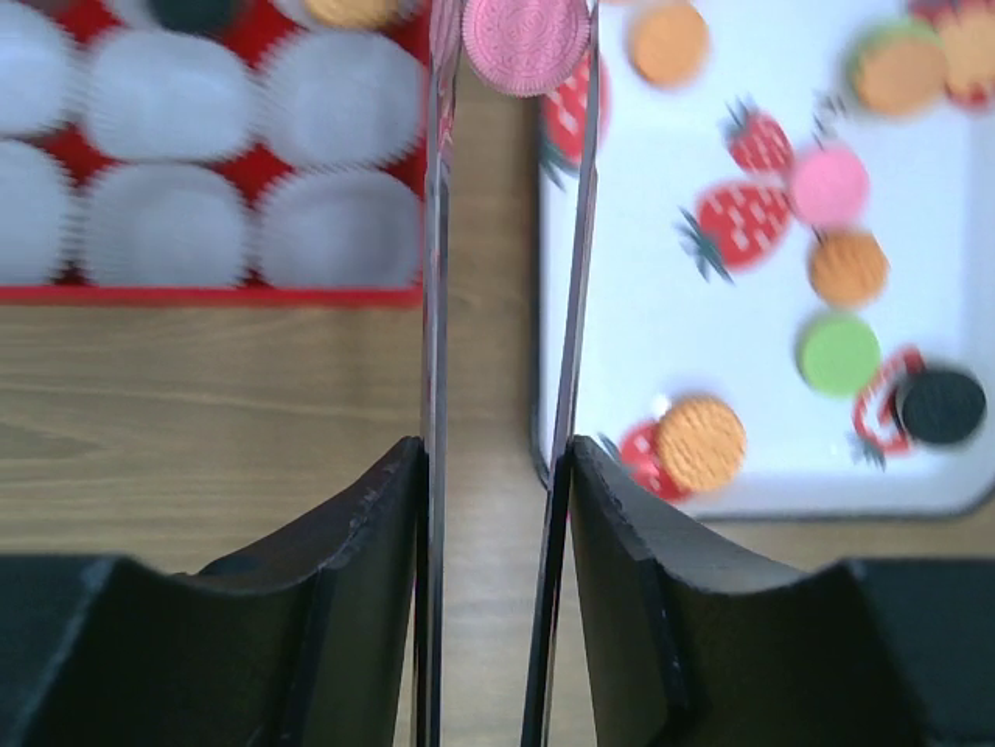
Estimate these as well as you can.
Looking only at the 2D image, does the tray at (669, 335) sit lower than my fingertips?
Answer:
no
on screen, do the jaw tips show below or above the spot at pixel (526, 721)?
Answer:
above
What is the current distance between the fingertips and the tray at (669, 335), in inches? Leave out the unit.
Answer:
8.0
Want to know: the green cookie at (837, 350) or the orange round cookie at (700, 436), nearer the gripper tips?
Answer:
orange round cookie
